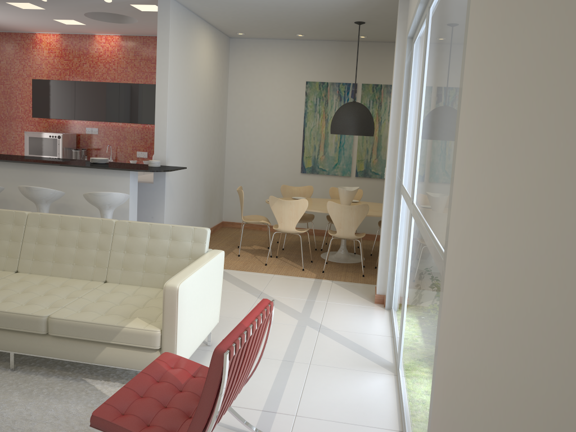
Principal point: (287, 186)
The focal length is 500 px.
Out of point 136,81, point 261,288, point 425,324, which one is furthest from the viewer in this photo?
point 136,81

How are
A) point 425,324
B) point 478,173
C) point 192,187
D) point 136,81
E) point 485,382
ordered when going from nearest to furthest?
point 485,382, point 478,173, point 425,324, point 192,187, point 136,81

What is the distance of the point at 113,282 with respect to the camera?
3928mm

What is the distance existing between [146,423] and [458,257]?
1724mm

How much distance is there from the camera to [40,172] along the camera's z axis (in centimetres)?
565

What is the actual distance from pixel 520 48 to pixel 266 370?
3.16 m

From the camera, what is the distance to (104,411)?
7.50ft

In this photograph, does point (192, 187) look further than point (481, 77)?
Yes

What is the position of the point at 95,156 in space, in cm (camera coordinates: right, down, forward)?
(-344, -53, 889)

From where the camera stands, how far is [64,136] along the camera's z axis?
27.9 feet

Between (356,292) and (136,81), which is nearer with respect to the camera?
(356,292)

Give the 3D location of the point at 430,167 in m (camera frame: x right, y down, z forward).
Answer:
(0.76, -0.10, 2.66)

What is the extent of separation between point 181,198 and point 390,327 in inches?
132

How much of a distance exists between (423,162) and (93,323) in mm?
2314

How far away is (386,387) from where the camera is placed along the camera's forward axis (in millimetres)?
3441

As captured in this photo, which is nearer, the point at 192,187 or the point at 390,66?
the point at 192,187

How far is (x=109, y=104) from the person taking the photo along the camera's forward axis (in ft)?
27.4

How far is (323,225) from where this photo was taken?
8.33 meters

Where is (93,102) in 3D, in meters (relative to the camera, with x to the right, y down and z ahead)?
(-3.29, -1.42, 8.42)

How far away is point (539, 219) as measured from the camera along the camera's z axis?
74cm

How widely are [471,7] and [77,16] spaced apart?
23.3 ft

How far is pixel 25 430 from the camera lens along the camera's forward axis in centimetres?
274

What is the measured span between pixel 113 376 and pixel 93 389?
0.19 m
